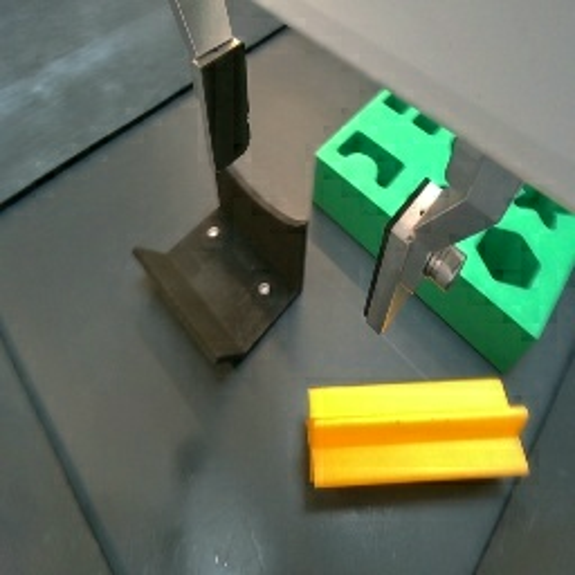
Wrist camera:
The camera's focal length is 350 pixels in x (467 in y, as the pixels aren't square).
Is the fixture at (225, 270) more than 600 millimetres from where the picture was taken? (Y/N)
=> N
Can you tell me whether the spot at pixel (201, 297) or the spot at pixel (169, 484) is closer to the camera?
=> The spot at pixel (169, 484)
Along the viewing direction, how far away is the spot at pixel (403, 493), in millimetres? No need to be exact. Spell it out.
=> Two hundred sixty-four millimetres
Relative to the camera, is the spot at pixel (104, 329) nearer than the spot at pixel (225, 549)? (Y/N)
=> N
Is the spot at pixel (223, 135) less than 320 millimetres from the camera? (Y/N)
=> Y
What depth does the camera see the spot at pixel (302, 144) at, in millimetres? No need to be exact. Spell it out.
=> Four hundred forty-one millimetres
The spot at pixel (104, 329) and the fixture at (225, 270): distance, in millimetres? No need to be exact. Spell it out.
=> One hundred nineteen millimetres
